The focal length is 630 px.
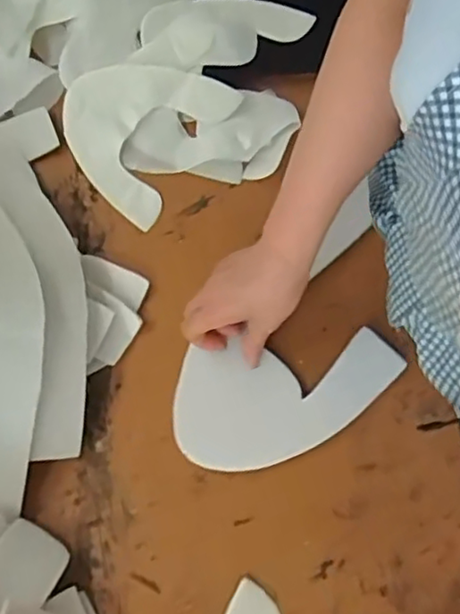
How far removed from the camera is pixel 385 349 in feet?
1.955

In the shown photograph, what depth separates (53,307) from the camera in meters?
0.586

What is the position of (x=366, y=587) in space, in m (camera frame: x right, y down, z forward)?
(0.116, 0.232, 0.558)

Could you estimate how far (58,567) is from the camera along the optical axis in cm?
54.8

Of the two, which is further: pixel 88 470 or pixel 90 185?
pixel 90 185

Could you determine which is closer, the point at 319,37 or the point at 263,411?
the point at 263,411

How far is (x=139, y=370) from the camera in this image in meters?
0.615

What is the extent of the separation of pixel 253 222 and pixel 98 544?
1.082 feet

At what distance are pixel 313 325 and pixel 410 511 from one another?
0.606 ft

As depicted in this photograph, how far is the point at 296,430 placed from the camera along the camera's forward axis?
1.936 ft

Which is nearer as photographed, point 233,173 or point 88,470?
point 88,470

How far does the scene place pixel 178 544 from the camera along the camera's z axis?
569 mm

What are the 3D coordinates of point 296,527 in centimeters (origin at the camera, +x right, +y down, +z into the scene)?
(5.9, 18.8, 57.1)

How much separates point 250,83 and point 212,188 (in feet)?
0.427

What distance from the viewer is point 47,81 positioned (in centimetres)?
68.0

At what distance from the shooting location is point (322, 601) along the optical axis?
555 mm

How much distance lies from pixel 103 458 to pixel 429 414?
0.985 ft

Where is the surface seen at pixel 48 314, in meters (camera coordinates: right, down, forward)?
(-0.164, 0.004, 0.583)

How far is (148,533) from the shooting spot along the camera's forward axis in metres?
0.571

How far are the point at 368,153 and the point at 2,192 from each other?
357 millimetres

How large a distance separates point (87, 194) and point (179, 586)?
382mm
